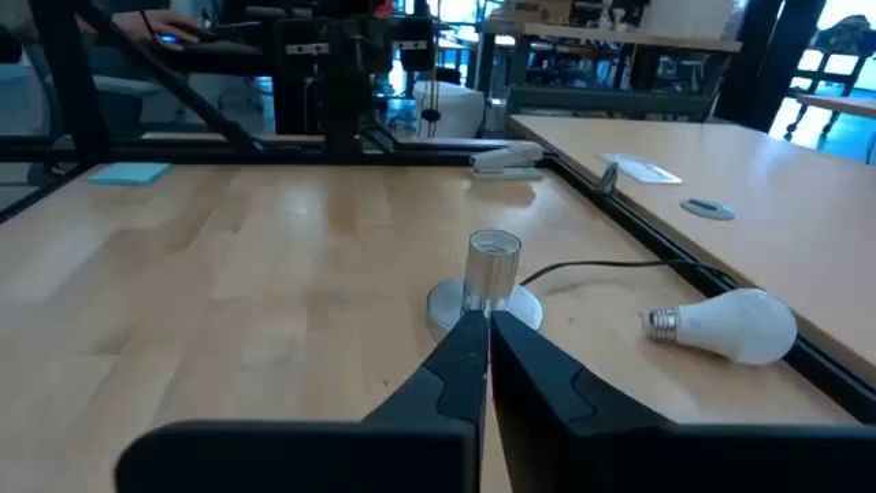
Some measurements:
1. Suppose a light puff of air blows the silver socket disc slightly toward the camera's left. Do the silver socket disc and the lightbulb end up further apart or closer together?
further apart
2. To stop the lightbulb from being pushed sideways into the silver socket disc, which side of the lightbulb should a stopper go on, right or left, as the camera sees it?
left
